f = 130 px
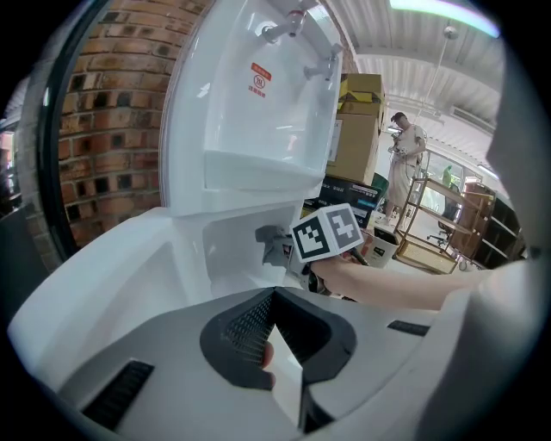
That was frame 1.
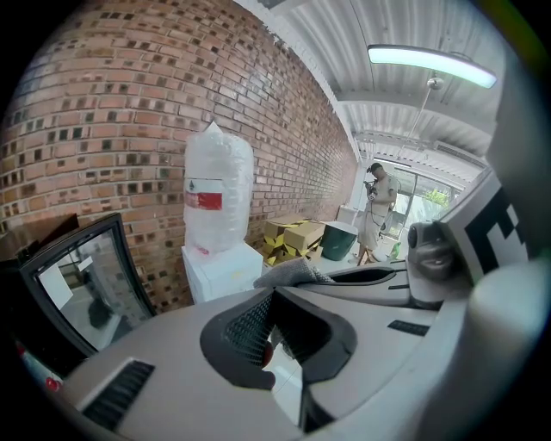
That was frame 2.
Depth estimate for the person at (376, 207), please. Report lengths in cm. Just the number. 162.8
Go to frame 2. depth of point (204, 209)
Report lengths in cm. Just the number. 39.4
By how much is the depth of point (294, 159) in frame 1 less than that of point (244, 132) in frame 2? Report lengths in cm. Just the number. 48.0
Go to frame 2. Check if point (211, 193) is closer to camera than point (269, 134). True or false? true
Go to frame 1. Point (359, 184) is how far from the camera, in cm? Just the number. 44.8
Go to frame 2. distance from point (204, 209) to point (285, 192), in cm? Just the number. 89.4
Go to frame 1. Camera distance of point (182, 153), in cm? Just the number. 8.1
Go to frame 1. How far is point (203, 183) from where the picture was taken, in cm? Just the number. 10.6
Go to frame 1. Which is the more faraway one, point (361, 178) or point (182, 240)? point (361, 178)
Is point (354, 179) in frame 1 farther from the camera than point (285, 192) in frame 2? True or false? false
